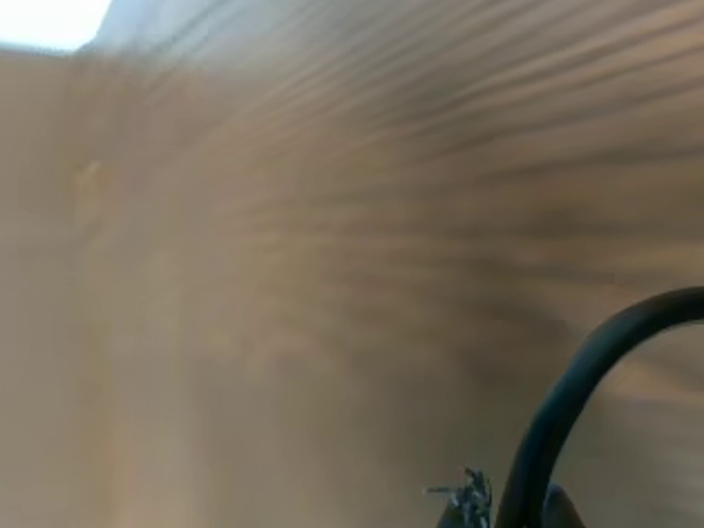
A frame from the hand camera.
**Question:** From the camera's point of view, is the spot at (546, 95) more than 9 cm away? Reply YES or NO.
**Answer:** YES

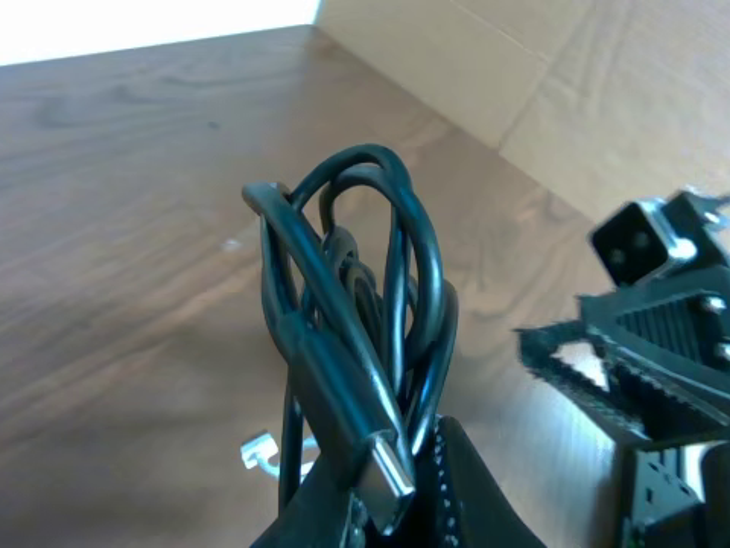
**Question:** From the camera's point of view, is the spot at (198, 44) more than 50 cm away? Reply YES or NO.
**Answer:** YES

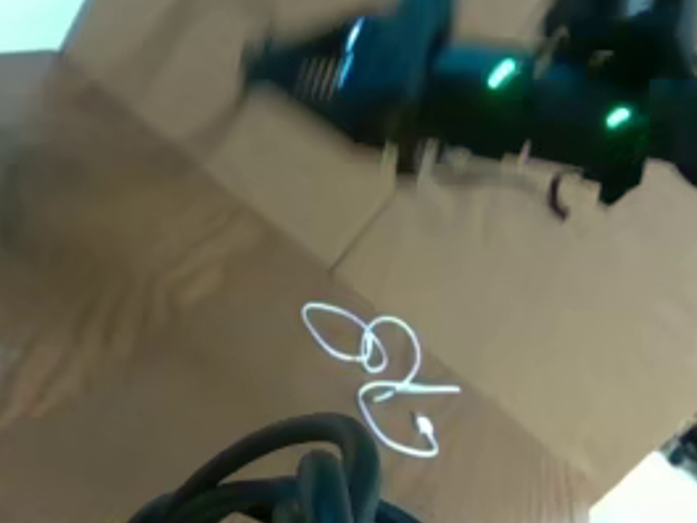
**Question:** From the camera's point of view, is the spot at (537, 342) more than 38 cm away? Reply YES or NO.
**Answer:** YES

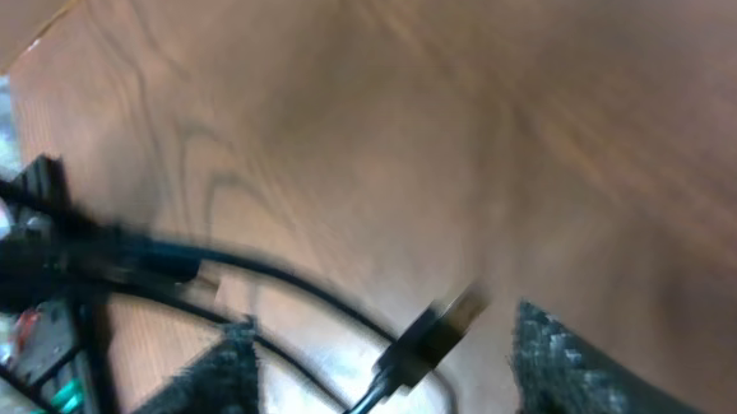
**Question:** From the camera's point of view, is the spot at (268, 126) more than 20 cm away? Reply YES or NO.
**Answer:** YES

